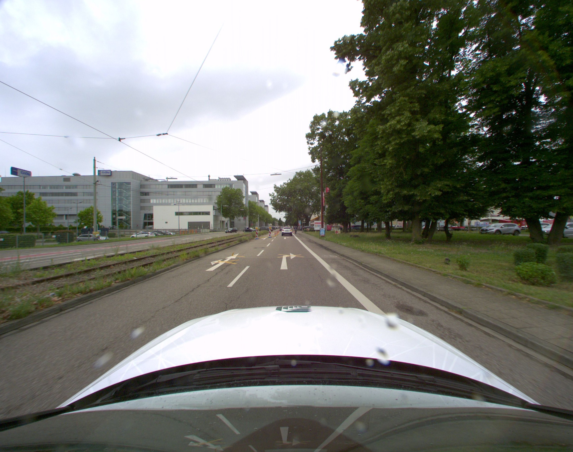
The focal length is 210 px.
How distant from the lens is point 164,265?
30.2 ft

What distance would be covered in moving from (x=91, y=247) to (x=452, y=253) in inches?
1226

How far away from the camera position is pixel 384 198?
16010mm

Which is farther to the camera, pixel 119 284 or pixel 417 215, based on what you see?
pixel 417 215

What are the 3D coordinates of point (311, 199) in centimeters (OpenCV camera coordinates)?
(689, -840, 7111)

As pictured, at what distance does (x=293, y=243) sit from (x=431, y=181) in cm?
1267

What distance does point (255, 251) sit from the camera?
13711 millimetres

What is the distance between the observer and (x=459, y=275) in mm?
5729

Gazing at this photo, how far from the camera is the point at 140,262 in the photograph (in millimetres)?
11081

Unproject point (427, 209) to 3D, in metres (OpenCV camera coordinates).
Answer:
(10.21, -1.11, 16.00)

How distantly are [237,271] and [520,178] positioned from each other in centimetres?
1731

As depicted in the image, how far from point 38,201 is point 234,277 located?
95.0m

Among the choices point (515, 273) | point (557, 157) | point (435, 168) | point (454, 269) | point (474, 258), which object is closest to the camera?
point (515, 273)

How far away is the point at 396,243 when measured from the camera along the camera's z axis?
1751 centimetres

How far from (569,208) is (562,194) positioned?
2.75ft

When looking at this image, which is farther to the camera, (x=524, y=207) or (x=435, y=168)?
(x=435, y=168)

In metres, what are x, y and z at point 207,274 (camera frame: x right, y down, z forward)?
(-2.80, 1.65, 7.19)

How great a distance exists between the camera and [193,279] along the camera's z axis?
21.4 ft

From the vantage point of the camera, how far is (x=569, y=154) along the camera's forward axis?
12.8 metres

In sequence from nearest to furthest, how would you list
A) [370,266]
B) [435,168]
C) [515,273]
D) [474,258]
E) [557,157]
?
[515,273] < [370,266] < [474,258] < [557,157] < [435,168]

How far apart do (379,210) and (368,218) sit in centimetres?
145

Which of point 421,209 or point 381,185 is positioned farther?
point 381,185

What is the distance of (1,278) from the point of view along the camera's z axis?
22.9 feet
